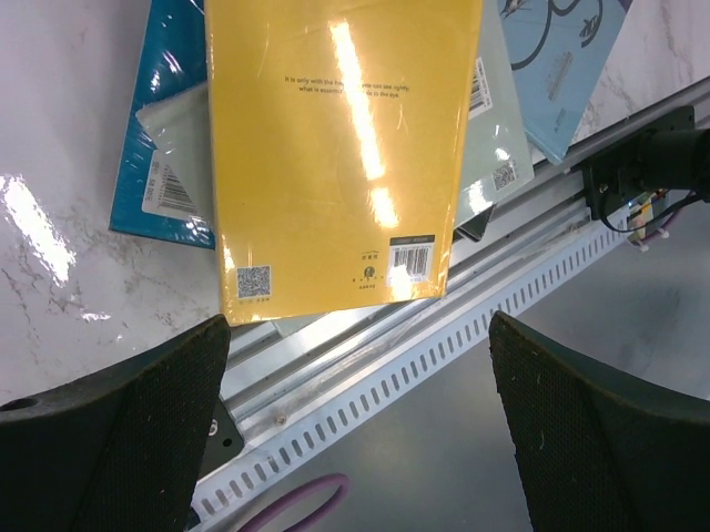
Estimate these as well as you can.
Point (169, 406) lies at roughly 10.4 cm from the camera.
Out of point (74, 28) and point (456, 503), the one further from the camera is point (456, 503).
The camera is separated from point (103, 182) by 25.0 cm.
Point (513, 251) appears at a camera distance of 42.4 cm.
